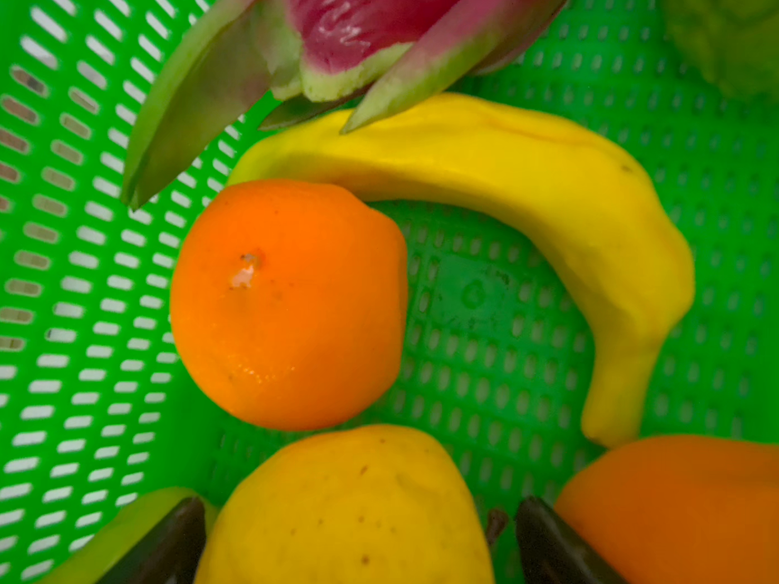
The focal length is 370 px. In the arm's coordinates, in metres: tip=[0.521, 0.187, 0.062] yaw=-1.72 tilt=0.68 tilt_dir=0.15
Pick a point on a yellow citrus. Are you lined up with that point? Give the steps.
Yellow citrus: at (344, 545)
Going straight down, the gripper lands at: (352, 519)
Gap right in the image ≈ 0.005 m (as if seen from straight overhead; perspective puts the point's pixel left of the landing spot)
Gap up in the image ≈ 0.005 m (as if seen from straight overhead; perspective puts the point's pixel below the landing spot)
Image right, in the arm's axes = (cos(yaw), sin(yaw)) = (cos(-1.72), sin(-1.72)) = (-0.149, -0.989)
Image up, in the arm's axes = (-sin(yaw), cos(yaw)) = (0.989, -0.149)
Move = gap right × image right + gap up × image up = 0.005 × (-0.149, -0.989) + 0.005 × (0.989, -0.149) = (0.004, -0.006) m
Target = tip + move = (0.521, 0.187) + (0.004, -0.006) = (0.525, 0.181) m
Length of the move = √(0.004² + (-0.006)²) = 0.007 m
Lined up (within 0.02 m)? 0.007 < 0.02, so yes
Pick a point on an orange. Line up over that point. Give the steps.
Orange: at (287, 302)
Going straight down, the gripper lands at: (352, 519)
Gap right in the image ≈ -0.013 m
Gap up in the image ≈ 0.051 m
Image right, in the arm's axes = (cos(yaw), sin(yaw)) = (cos(-1.72), sin(-1.72)) = (-0.149, -0.989)
Image up, in the arm's axes = (-sin(yaw), cos(yaw)) = (0.989, -0.149)
Move = gap right × image right + gap up × image up = -0.013 × (-0.149, -0.989) + 0.051 × (0.989, -0.149) = (0.052, 0.005) m
Target = tip + move = (0.521, 0.187) + (0.052, 0.005) = (0.573, 0.192) m
Length of the move = √(0.052² + 0.005²) = 0.052 m
Lined up before moving (within 0.02 m)? 0.052 ≥ 0.02, so no
